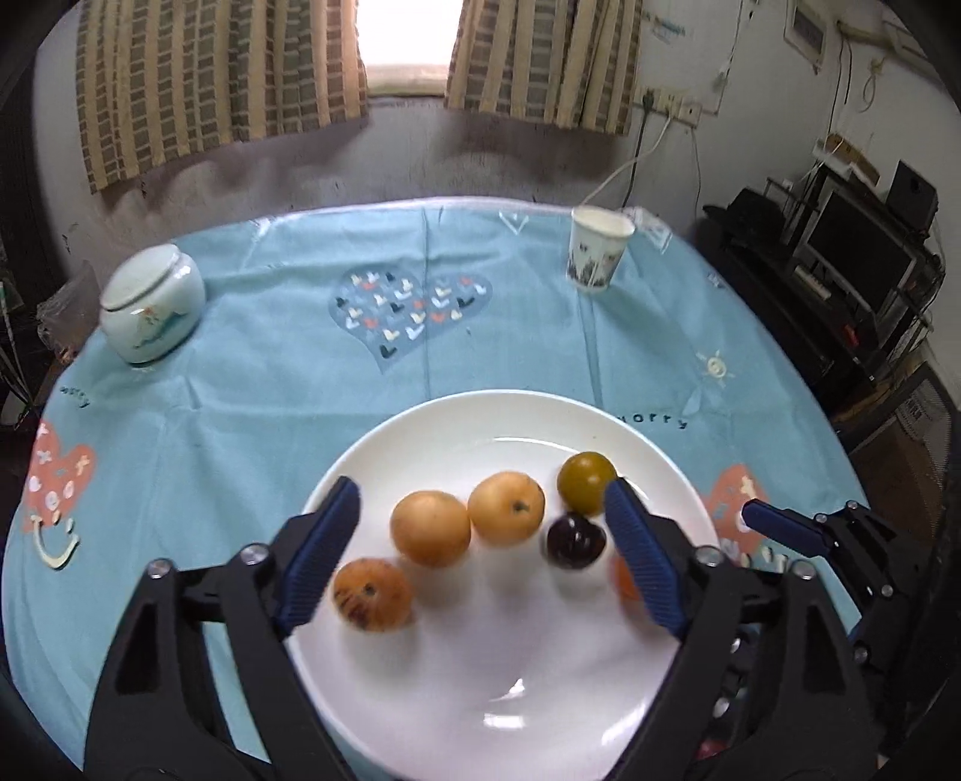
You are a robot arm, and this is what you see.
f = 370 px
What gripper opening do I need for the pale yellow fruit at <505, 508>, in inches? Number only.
1.7
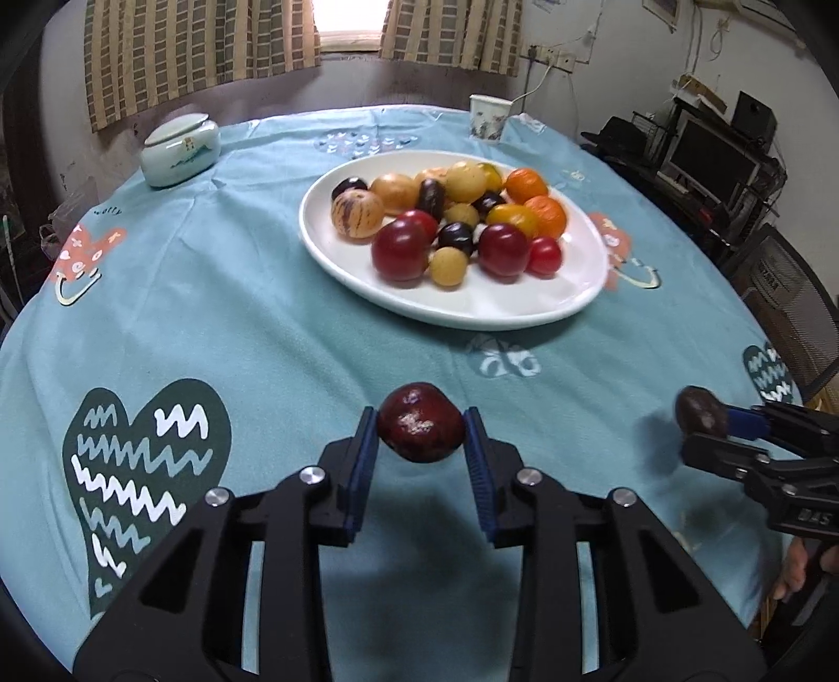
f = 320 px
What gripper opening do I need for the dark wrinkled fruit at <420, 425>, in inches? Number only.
1.2
